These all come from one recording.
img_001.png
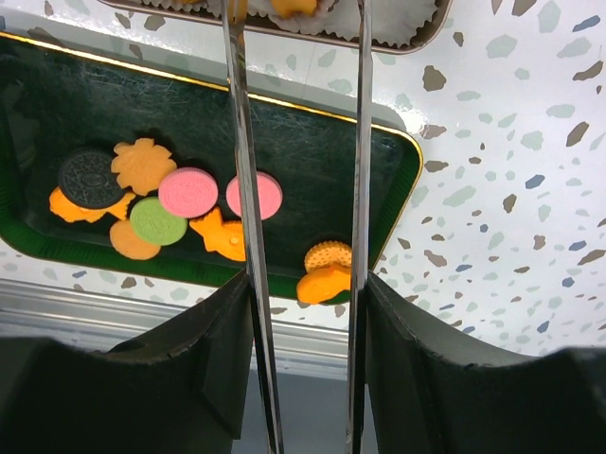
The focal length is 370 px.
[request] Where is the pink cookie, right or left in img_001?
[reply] left
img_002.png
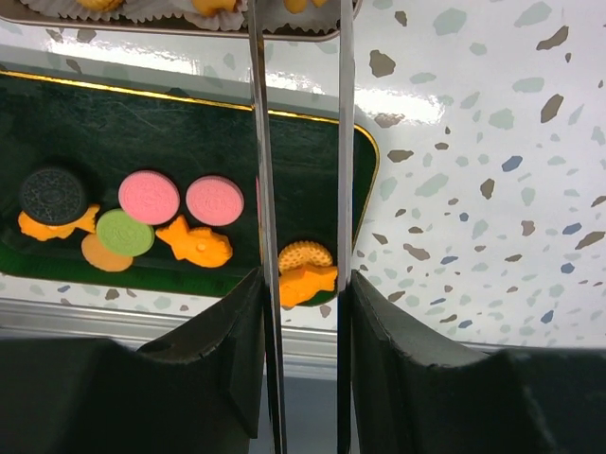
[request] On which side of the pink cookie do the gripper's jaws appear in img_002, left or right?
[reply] right
